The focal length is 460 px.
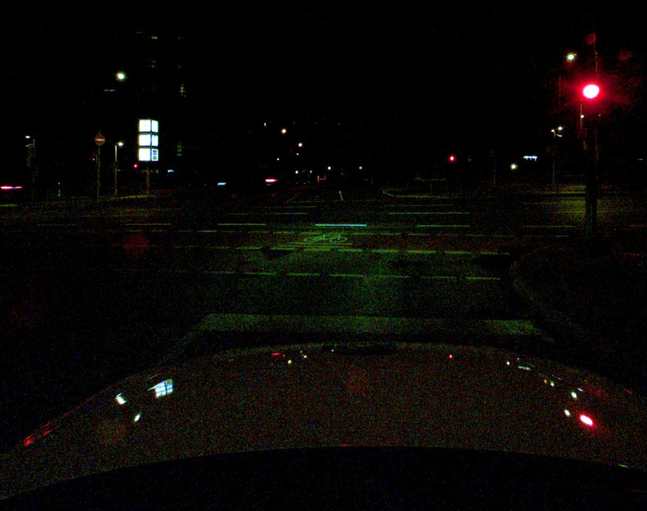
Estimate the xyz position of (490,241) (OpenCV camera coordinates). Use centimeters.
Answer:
(381, -30, 1035)

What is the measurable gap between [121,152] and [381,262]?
196 ft

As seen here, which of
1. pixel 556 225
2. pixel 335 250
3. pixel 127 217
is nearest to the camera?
pixel 335 250

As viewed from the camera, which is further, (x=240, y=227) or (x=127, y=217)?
(x=127, y=217)

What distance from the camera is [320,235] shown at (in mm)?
11315

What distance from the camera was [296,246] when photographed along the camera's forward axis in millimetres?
9775

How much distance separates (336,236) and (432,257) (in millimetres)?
3154

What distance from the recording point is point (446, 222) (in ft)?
45.5

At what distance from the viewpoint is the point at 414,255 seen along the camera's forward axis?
341 inches

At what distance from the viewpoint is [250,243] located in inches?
401

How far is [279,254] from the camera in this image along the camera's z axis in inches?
355

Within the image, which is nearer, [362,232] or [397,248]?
[397,248]

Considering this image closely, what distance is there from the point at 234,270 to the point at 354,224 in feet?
21.9

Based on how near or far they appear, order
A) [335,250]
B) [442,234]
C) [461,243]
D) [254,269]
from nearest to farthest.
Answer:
[254,269]
[335,250]
[461,243]
[442,234]

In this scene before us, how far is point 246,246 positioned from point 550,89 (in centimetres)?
4624

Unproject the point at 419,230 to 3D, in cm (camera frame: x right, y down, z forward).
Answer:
(257, -64, 1219)

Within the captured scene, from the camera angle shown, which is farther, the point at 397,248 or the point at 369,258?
the point at 397,248

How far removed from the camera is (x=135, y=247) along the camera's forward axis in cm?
1007

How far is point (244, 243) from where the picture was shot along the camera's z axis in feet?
33.4

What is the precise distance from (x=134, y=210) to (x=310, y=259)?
51.6 feet

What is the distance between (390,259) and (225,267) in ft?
9.37

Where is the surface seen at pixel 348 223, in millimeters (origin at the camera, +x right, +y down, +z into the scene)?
(755, -927, 13804)

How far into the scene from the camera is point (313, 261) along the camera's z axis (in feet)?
26.7
